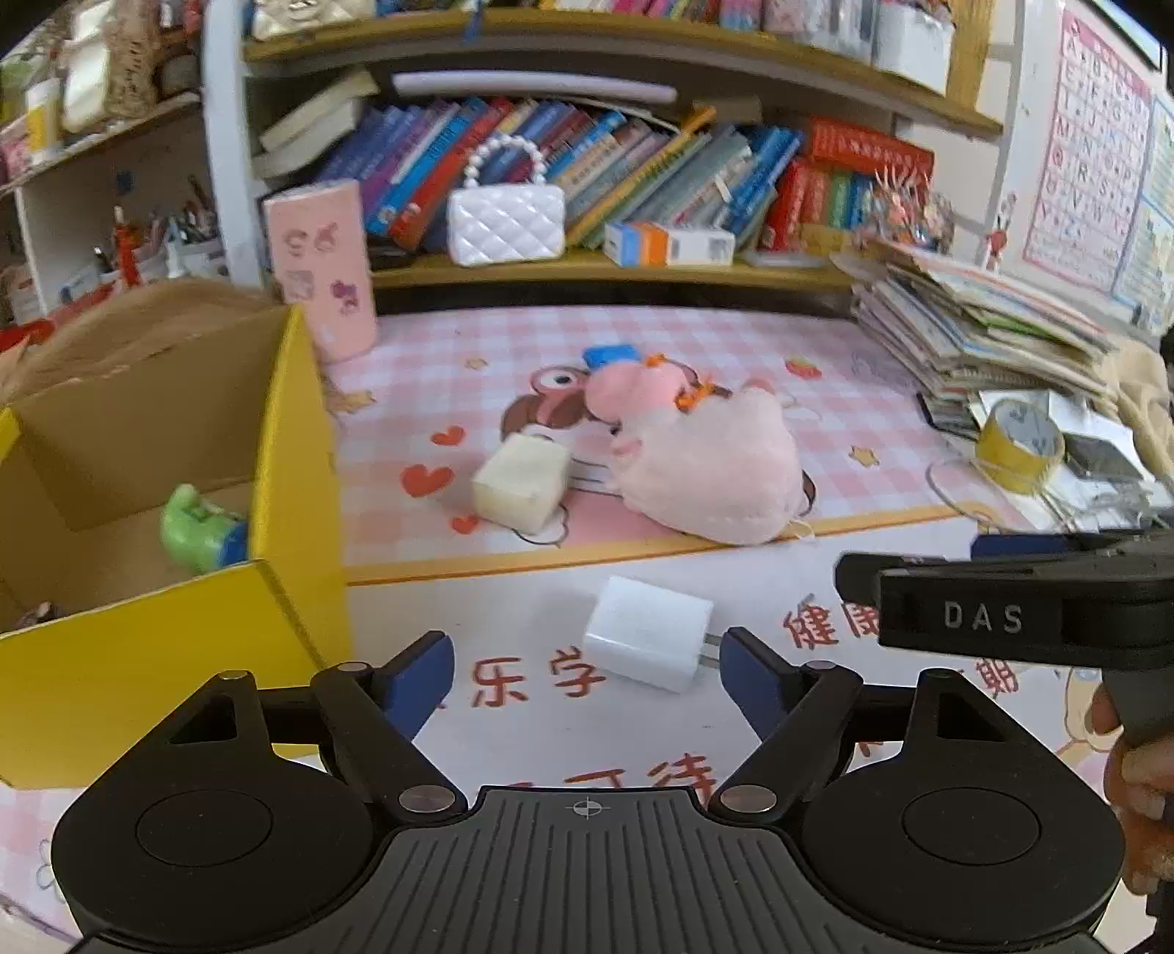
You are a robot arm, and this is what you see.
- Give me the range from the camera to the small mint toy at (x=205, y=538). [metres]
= 0.232
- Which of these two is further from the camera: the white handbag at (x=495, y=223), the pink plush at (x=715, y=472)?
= white handbag
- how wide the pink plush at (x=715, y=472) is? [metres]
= 0.096
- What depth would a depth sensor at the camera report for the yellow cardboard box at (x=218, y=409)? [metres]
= 0.280
